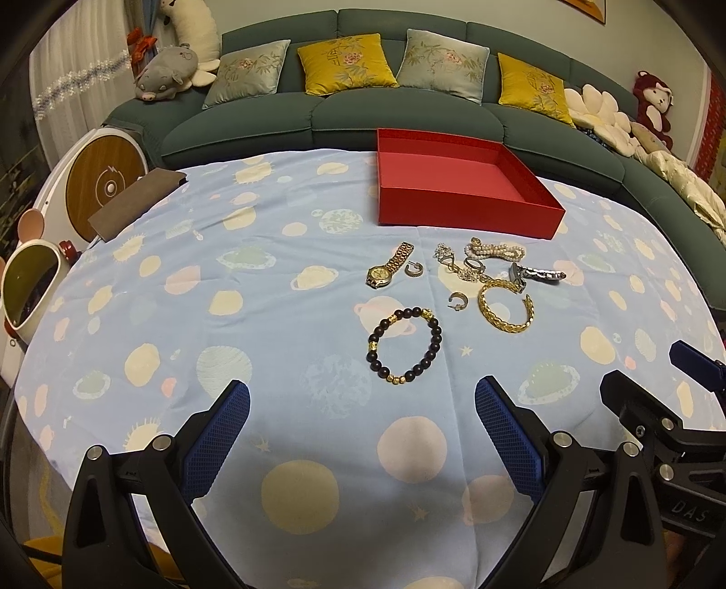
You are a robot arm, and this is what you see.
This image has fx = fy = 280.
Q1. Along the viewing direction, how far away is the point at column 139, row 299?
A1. ~24.5 cm

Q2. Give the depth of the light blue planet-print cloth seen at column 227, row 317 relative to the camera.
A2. ~23.2 cm

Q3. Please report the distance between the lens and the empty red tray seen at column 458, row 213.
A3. ~29.6 cm

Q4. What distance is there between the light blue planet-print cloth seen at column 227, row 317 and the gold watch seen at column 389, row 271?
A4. ~15.7 cm

